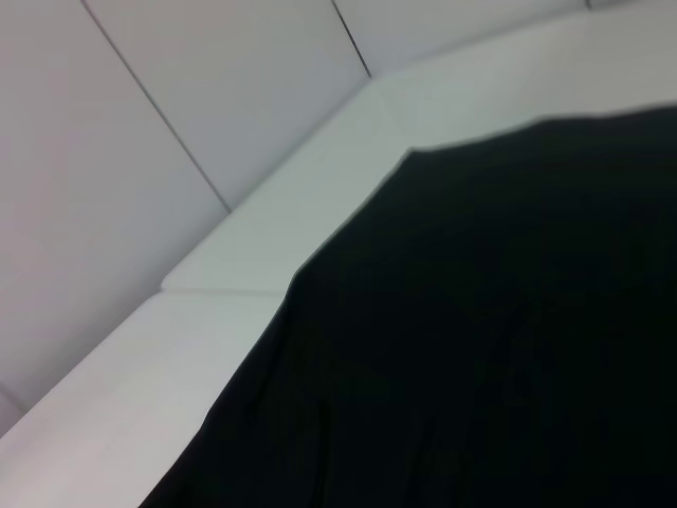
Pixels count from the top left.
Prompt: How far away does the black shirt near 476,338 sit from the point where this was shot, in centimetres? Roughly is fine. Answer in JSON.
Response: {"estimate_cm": 45}

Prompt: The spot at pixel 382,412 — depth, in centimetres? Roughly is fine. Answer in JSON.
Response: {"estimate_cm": 44}

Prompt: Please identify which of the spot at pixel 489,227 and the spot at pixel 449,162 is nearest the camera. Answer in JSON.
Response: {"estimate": "spot at pixel 489,227"}

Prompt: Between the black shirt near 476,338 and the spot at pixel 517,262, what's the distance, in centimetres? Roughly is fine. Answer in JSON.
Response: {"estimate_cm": 8}

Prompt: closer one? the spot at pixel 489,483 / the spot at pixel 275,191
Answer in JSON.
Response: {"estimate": "spot at pixel 489,483"}

